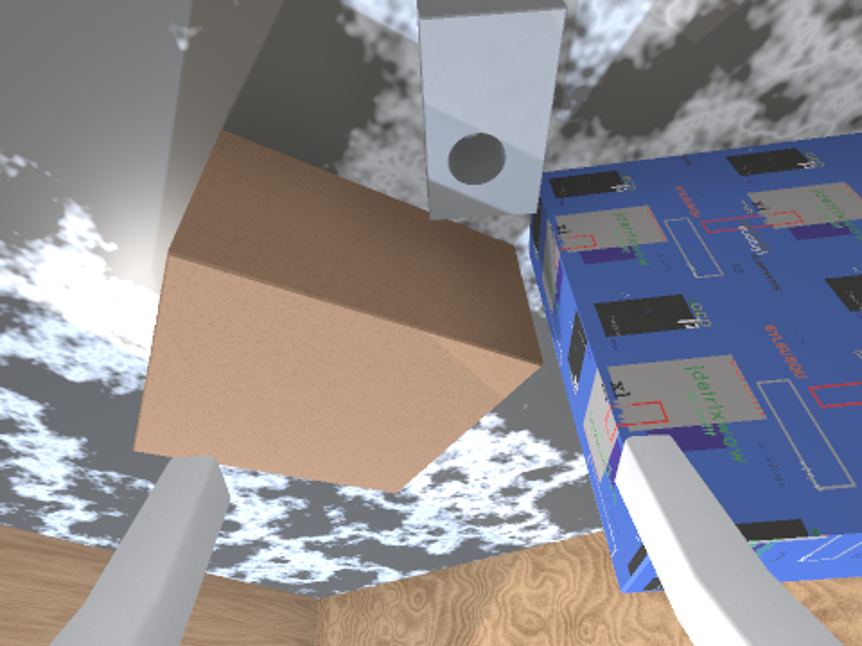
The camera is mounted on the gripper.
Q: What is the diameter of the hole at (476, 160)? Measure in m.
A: 0.02
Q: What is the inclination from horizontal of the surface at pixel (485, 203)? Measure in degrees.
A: 0
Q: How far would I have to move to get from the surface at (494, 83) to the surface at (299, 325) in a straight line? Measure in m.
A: 0.10
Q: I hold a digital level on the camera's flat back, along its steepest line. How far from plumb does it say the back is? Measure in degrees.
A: 41
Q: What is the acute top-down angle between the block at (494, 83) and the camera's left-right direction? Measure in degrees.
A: 88
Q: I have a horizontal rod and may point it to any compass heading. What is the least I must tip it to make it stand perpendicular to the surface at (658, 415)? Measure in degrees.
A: 0
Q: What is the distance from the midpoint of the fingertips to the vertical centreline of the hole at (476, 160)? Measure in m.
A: 0.02
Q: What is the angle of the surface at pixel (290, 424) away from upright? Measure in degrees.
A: 90
